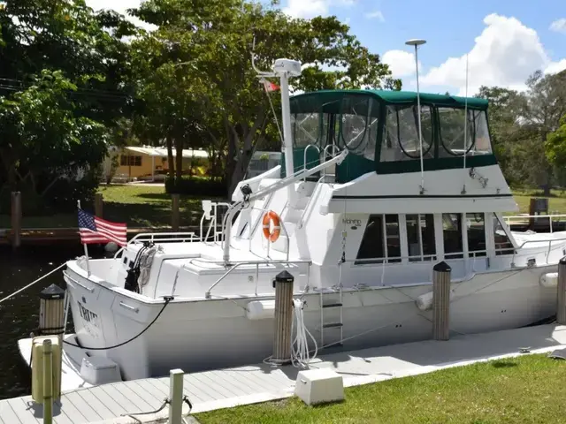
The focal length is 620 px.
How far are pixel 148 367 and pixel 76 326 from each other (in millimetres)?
2836

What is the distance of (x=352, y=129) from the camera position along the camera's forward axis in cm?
1030

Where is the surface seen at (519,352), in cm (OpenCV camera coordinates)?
(356, 212, 931)

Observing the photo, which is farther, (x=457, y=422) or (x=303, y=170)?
(x=303, y=170)

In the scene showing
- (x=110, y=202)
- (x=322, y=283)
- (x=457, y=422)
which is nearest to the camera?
(x=457, y=422)

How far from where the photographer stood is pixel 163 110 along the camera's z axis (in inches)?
1168

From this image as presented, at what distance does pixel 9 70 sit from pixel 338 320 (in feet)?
69.5

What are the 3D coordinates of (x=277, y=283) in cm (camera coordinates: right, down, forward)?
(-8, 98, 839)

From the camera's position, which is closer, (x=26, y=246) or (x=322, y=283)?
(x=322, y=283)

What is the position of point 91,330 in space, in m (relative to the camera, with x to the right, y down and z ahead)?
(-2.94, 1.83, 9.52)

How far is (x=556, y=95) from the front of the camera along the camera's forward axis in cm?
5600

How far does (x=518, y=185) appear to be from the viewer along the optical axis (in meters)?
58.5

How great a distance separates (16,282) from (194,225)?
34.4 ft

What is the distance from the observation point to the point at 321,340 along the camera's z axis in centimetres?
932

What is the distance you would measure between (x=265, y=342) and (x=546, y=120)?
54908 millimetres

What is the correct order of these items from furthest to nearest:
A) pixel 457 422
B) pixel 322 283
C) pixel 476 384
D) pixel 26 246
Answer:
1. pixel 26 246
2. pixel 322 283
3. pixel 476 384
4. pixel 457 422

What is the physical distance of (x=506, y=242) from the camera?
11.6 meters

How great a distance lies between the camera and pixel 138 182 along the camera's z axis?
53906 mm

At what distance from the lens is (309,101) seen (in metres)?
11.0

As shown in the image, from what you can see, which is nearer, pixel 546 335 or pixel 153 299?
pixel 153 299

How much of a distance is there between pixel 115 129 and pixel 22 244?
1143 cm

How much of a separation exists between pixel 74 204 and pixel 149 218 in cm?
421

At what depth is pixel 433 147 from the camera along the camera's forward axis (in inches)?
412
